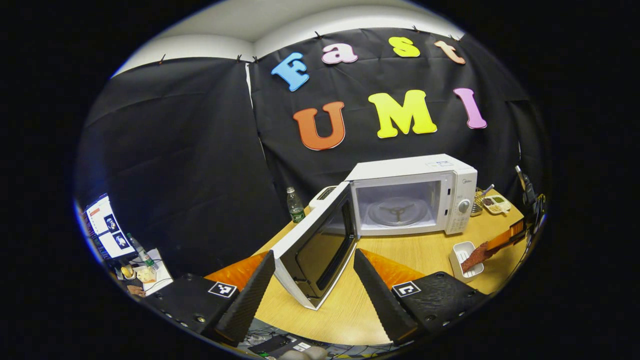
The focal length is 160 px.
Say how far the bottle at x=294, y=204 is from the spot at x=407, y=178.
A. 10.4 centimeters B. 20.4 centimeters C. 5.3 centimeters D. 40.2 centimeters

D

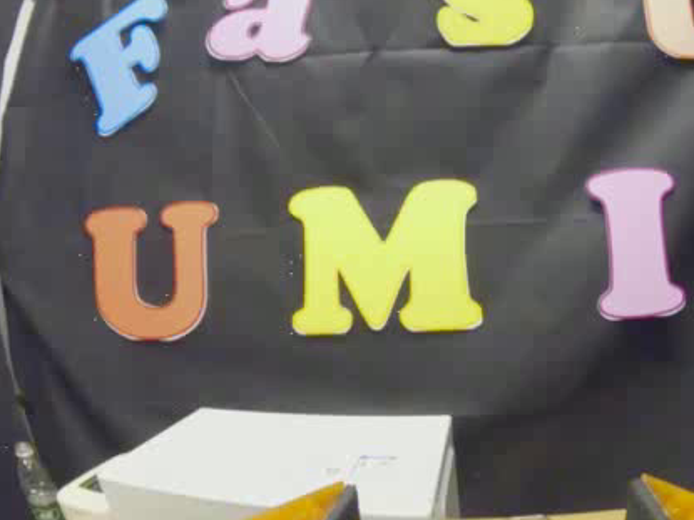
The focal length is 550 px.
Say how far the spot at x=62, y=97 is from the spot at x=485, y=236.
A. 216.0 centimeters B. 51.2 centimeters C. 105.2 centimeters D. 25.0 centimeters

C

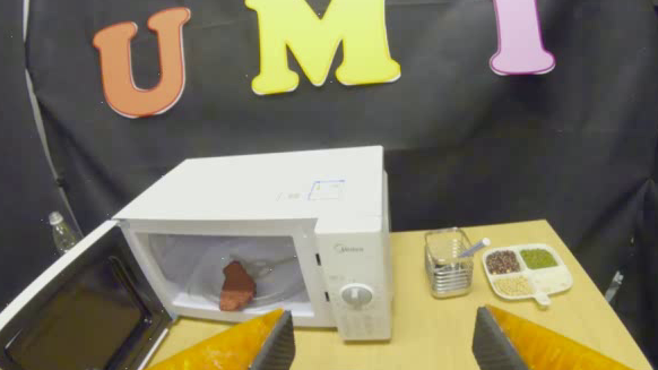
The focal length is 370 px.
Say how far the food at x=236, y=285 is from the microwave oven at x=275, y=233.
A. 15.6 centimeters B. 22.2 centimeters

B

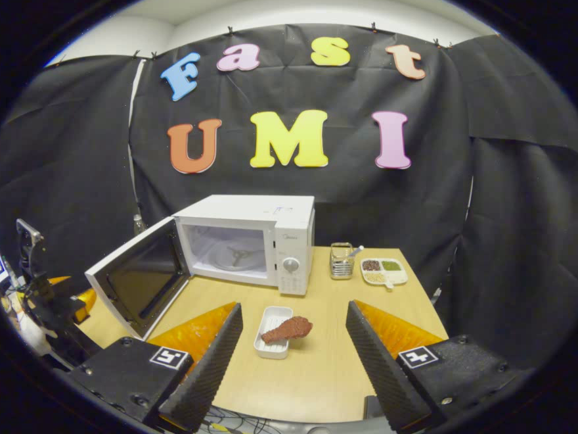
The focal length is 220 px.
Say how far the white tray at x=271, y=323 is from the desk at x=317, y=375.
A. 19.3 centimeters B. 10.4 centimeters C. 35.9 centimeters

A

